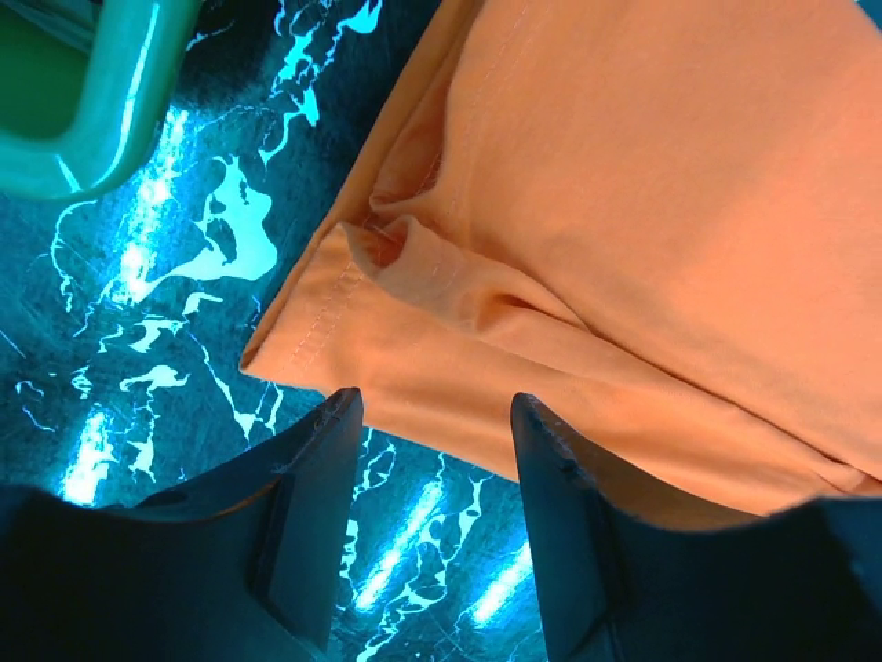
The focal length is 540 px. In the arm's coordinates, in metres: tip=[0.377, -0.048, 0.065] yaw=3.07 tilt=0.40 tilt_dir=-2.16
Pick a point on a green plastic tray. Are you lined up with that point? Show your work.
Green plastic tray: pixel (80, 113)
Where the gripper would land: (410, 322)
Offset right in the image ≈ -0.064 m
Offset up in the image ≈ 0.079 m
Image right, in the arm's axes = (cos(yaw), sin(yaw)) = (cos(3.07), sin(3.07)) = (-0.997, 0.072)
Image up, in the arm's axes = (-sin(yaw), cos(yaw)) = (-0.072, -0.997)
Move = offset right × image right + offset up × image up = -0.064 × (-0.997, 0.072) + 0.079 × (-0.072, -0.997) = (0.058, -0.083) m
Goal = tip + move = (0.377, -0.048) + (0.058, -0.083) = (0.435, -0.131) m
Length of the move = √(0.058² + (-0.083)²) = 0.101 m
Lined up (within 0.02 m)? 0.101 ≥ 0.02, so no
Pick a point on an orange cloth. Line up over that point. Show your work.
Orange cloth: pixel (608, 210)
Where the gripper would land: (410, 322)
Offset right in the image ≈ 0.070 m
Offset up in the image ≈ 0.037 m
Image right, in the arm's axes = (cos(yaw), sin(yaw)) = (cos(3.07), sin(3.07)) = (-0.997, 0.072)
Image up, in the arm's axes = (-sin(yaw), cos(yaw)) = (-0.072, -0.997)
Move = offset right × image right + offset up × image up = 0.070 × (-0.997, 0.072) + 0.037 × (-0.072, -0.997) = (-0.072, -0.032) m
Goal = tip + move = (0.377, -0.048) + (-0.072, -0.032) = (0.305, -0.080) m
Length of the move = √((-0.072)² + (-0.032)²) = 0.079 m
Lined up before moving (within 0.02 m)? 0.079 ≥ 0.02, so no
